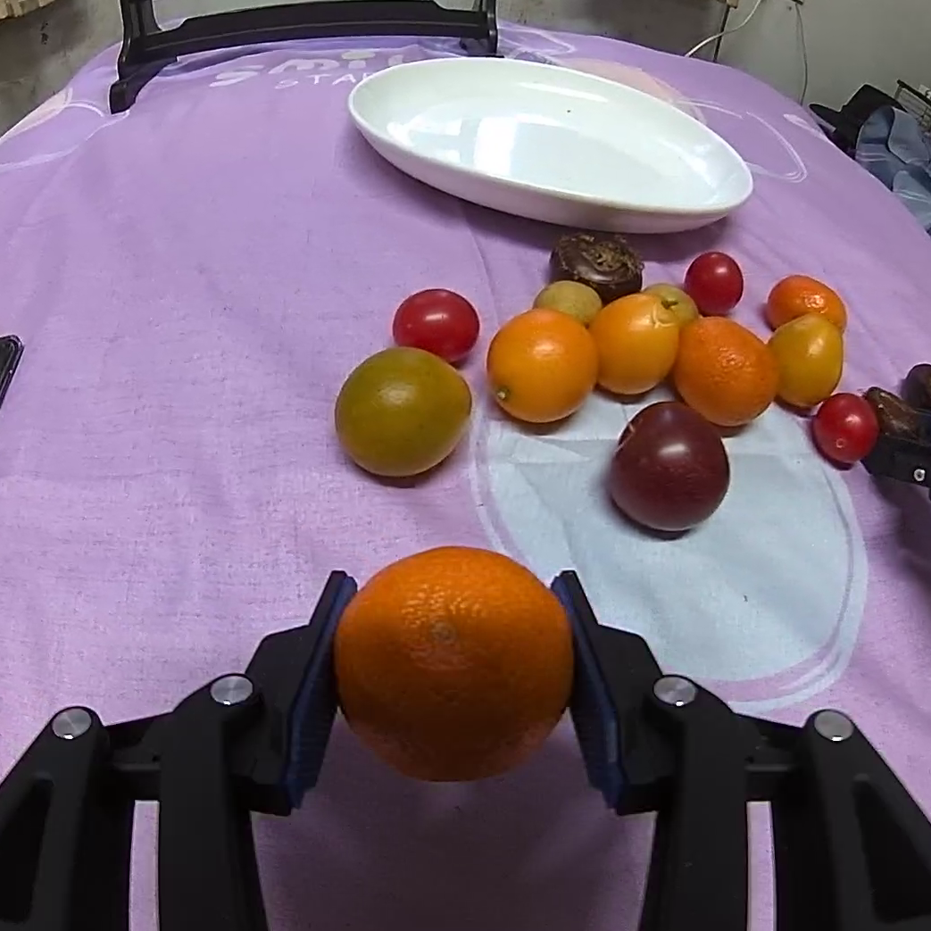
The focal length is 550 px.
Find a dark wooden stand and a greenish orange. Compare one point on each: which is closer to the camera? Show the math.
Dark wooden stand: pixel (316, 20), depth ≈ 38.6 cm
Greenish orange: pixel (402, 411), depth ≈ 14.9 cm
Compare the depths: 14.9 < 38.6
Answer: greenish orange
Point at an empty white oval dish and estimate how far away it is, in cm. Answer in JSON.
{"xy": [549, 142], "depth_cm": 31.9}
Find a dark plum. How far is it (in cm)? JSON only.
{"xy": [669, 468], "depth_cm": 14.7}
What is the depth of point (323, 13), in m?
0.383
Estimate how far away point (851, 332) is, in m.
0.249
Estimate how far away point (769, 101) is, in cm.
47.9
